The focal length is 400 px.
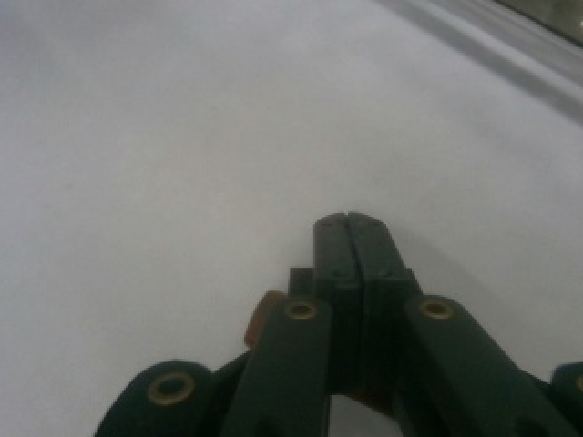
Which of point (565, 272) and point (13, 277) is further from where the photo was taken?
point (13, 277)

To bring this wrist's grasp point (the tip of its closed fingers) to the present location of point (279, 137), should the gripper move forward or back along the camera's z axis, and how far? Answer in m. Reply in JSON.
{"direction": "forward", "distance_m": 0.022}

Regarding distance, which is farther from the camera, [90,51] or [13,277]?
[90,51]

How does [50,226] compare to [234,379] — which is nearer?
[234,379]

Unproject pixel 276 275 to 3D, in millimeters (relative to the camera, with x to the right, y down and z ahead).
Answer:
(-4, 17, 116)

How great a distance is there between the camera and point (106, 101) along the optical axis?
0.501 feet

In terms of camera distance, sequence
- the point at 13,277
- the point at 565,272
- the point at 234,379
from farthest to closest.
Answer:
the point at 13,277, the point at 565,272, the point at 234,379

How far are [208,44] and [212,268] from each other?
0.299ft

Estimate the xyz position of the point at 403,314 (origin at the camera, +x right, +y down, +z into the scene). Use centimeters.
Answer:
(2.0, 1.7, 6.8)

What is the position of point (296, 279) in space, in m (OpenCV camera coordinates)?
(0.001, 0.013, 0.084)

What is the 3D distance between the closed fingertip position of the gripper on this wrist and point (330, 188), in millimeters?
20

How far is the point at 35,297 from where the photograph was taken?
0.412 ft

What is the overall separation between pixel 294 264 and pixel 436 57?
0.09 m

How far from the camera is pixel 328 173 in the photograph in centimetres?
12.6

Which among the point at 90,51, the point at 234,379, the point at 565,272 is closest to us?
the point at 234,379

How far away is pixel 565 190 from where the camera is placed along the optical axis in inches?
4.39

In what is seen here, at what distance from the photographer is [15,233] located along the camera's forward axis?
0.14m

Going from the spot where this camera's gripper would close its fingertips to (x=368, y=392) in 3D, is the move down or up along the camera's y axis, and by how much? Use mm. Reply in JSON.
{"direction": "down", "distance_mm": 27}

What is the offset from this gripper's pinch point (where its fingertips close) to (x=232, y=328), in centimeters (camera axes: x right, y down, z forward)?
(-3.1, 2.4, 0.0)

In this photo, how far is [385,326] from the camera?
0.07 metres

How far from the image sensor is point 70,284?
125 mm

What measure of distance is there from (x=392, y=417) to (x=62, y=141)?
143mm

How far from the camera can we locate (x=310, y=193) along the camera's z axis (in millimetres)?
124

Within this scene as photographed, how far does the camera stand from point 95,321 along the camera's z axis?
0.392 ft

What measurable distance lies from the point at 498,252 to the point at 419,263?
0.072 feet
